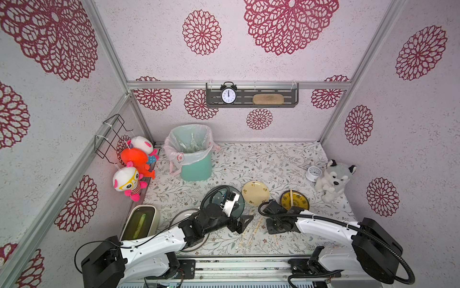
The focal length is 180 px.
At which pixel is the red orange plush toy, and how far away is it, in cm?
(133, 154), 90.8 cm
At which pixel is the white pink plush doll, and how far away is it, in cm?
(153, 156), 106.4 cm
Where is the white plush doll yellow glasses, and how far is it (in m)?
(127, 179), 0.805 m
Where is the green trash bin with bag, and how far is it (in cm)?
(188, 150), 101.5 cm
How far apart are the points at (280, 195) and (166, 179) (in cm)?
66.0
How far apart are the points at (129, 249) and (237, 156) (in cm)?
81.8
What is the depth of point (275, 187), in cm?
102.0
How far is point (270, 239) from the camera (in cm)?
83.5
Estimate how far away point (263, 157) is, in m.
1.16
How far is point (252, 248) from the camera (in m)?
0.81
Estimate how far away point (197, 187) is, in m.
1.01
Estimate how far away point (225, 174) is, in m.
1.07
